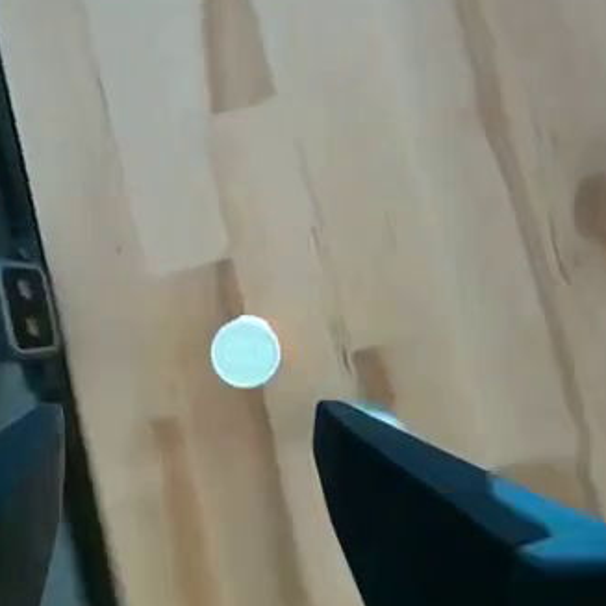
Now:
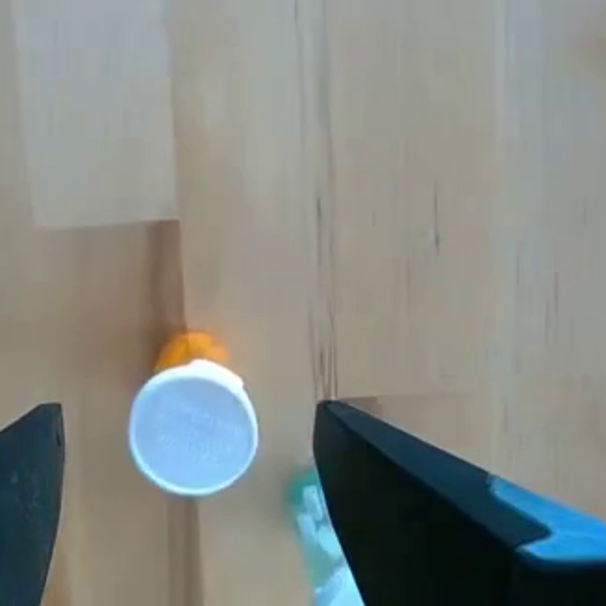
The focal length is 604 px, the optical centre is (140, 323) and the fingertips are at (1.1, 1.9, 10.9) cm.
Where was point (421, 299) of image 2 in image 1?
[393, 278]
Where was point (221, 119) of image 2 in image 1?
[247, 196]
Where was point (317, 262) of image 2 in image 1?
[321, 266]
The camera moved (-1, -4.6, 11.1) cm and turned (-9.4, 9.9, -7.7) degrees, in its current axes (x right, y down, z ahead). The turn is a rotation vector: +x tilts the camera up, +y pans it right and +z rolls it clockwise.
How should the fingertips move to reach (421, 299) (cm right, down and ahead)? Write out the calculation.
Same point in image 1: (393, 278)
Lens distortion: small
Without the rotation = (393, 278) rotated by (9.4, -9.9, 7.7) degrees = (292, 208)
Shift in x = 292 - 421 = -129 px
Pixels from centre = 292 - 140 = 152 px
Depth = (focal length · move right - pixels from centre · move ahead) / shift = (604 · (-1) - 152 · 11.1) / (-129) = (-604 - 1687.2) / (-129) = -2291.2 / (-129) = 17.8 cm
Right of the camera = (x - centre x) · depth / focal length = (421 - 140) · 17.8 / 604 = 8.3 cm
Down from the camera = (y - centre y) · depth / focal length = (299 - 323) · 17.8 / 604 = -0.7 cm
From the fingertips = (right, down, depth) - fingertips = (8.3, -0.7, 17.8) - (1.1, 1.9, 10.9) = (7.2, -2.6, 6.9) cm
Would closing now pinch that exact spot? no
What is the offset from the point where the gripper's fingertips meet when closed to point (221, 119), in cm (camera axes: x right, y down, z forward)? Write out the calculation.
Same point in image 1: (247, 196)
Lens distortion: small
Without the rotation = (247, 196) rotated by (9.4, -9.9, 7.7) degrees = (167, 101)
Shift in x = 167 - 221 = -54 px
Pixels from centre = 167 - 140 = 27 px
Depth = (focal length · move right - pixels from centre · move ahead) / shift = (604 · (-1) - 27 · 11.1) / (-54) = (-604 - 299.7) / (-54) = -903.7 / (-54) = 16.7 cm
Right of the camera = (x - centre x) · depth / focal length = (221 - 140) · 16.7 / 604 = 2.2 cm
Down from the camera = (y - centre y) · depth / focal length = (119 - 323) · 16.7 / 604 = -5.6 cm
From the fingertips = (right, down, depth) - fingertips = (2.2, -5.6, 16.7) - (1.1, 1.9, 10.9) = (1.1, -7.5, 5.8) cm
Would closing now pinch that exact spot? no
